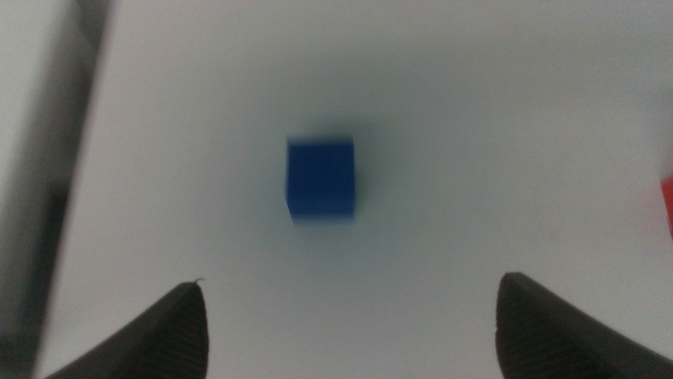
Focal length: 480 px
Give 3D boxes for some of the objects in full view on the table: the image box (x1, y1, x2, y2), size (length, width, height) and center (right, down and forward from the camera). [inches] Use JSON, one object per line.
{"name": "blue cube", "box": [286, 138, 355, 219], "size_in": [1.8, 1.8, 2.3], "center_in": [-0.4, -0.1, 14.0]}

